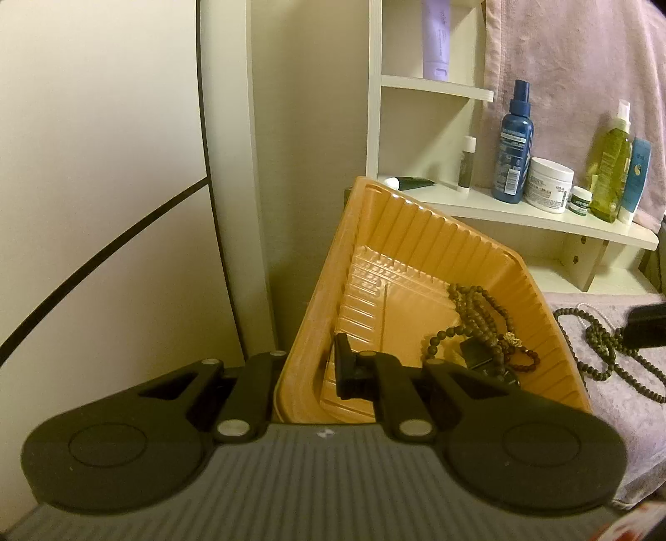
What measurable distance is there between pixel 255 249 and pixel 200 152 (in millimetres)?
168

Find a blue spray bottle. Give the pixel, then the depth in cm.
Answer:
(513, 141), 28.2 cm

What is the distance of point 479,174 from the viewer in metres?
0.355

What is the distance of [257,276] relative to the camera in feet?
1.578

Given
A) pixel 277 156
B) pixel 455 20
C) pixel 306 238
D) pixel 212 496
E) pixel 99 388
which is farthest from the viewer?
pixel 306 238

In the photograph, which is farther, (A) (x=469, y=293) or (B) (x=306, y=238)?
(B) (x=306, y=238)

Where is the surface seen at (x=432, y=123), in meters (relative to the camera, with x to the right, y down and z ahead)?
(0.135, -0.174, 0.343)

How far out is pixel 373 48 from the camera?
9.17 inches

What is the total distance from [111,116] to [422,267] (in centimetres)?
33.6

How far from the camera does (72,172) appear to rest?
0.170 m

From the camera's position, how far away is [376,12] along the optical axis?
0.214 metres

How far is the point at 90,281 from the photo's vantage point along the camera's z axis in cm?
20.3

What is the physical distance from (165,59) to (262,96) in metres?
0.148

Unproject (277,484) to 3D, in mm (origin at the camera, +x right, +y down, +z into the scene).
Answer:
(-8, 39, 43)

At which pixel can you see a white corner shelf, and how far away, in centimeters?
(499,212), 29.7 centimeters

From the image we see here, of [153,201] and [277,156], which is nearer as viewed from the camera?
[153,201]

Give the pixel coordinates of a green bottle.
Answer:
[612, 167]

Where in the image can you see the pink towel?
[624,407]

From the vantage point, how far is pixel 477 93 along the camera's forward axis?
237 mm

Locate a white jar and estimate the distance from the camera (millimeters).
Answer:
(550, 185), 287 millimeters

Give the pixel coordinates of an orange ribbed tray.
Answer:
[416,216]

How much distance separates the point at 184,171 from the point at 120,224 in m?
0.117

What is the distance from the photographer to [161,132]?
26.9 centimetres
